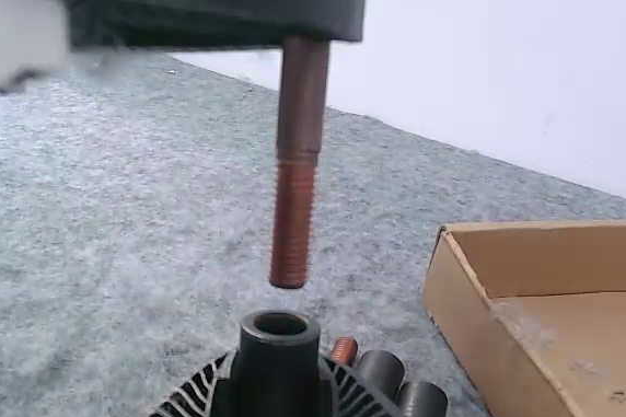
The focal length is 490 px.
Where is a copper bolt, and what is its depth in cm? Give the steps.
Position in the image: (306, 57)
Edge pixels: (289, 288), (306, 38)
Size in the image = sqrt((306 - 289)^2 + (288 - 38)^2) = 251 px
True size: about 5.1 cm
Depth = focal length * true size / size in the image = 490 * 5.1 / 251 = 10.0 cm
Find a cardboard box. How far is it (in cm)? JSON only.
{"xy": [534, 303], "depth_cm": 25.2}
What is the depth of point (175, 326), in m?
0.214
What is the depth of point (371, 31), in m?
0.473
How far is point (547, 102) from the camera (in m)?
0.399
